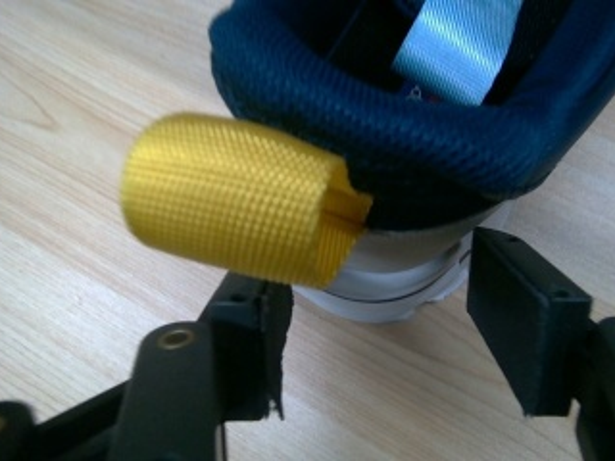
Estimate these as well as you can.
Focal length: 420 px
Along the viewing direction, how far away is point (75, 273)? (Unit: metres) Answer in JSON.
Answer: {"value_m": 0.161}
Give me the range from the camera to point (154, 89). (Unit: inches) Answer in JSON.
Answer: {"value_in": 6.7}
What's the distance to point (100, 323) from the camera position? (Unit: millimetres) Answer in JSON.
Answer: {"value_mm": 156}
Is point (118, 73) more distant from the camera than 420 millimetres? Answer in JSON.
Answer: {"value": false}
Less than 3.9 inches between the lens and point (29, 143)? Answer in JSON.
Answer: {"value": false}
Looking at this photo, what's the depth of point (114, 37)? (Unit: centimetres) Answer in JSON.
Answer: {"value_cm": 17.9}
